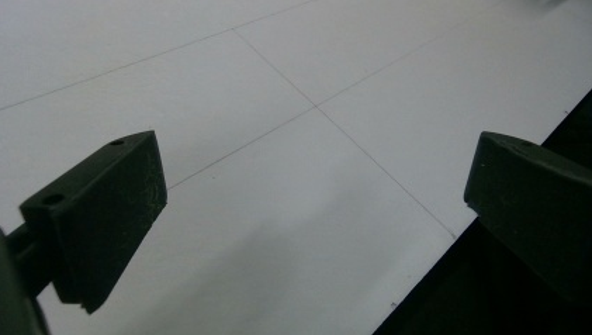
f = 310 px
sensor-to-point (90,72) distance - 185 mm
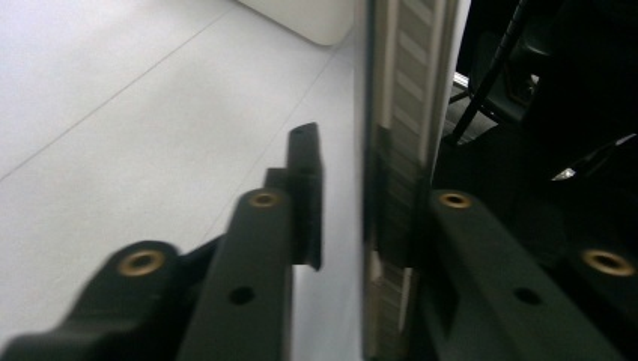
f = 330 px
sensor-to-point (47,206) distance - 150 mm
